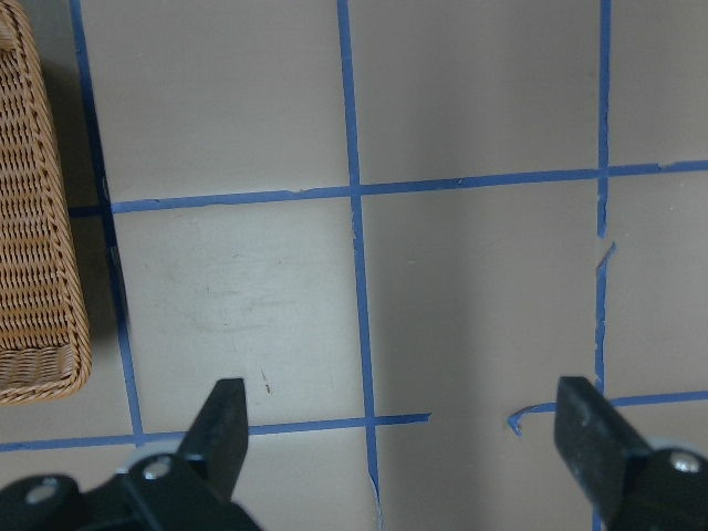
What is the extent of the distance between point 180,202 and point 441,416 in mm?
337

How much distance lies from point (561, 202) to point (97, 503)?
1.576 ft

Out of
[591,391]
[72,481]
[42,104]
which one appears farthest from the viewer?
[42,104]

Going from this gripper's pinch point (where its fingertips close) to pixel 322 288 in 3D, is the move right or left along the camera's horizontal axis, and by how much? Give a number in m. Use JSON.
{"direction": "left", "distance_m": 0.051}

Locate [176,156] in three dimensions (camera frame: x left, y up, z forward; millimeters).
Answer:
(174, 100, 482)

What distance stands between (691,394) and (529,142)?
0.320 meters

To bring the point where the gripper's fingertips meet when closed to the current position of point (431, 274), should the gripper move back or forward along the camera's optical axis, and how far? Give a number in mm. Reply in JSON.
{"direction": "forward", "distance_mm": 350}

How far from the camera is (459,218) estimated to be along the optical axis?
1.639ft

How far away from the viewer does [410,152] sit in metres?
0.487

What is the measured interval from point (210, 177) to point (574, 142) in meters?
0.345

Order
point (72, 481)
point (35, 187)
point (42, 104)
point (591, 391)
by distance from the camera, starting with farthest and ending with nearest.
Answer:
point (35, 187) > point (42, 104) > point (591, 391) > point (72, 481)

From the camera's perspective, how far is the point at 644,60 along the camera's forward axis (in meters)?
0.476

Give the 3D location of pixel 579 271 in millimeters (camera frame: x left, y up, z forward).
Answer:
(-214, -8, 513)

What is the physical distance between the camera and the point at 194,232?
49.5cm

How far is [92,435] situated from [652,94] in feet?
2.114

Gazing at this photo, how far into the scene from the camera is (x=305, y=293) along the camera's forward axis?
1.671 feet

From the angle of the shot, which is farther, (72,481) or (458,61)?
(458,61)

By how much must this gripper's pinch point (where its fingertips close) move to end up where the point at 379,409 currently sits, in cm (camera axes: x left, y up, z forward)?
(-0.6, -11.2, 37.5)

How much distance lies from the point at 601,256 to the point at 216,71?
0.406m

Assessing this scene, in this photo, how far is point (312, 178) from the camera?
48.9 cm

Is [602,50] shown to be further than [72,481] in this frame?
Yes

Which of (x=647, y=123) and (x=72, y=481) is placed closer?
(x=72, y=481)

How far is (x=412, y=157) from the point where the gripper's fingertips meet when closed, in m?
0.358

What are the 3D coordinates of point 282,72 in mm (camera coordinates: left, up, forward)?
(73, 174, 470)

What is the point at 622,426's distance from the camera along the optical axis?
0.374ft

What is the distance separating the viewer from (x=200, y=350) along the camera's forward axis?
0.517 m

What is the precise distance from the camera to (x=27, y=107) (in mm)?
413
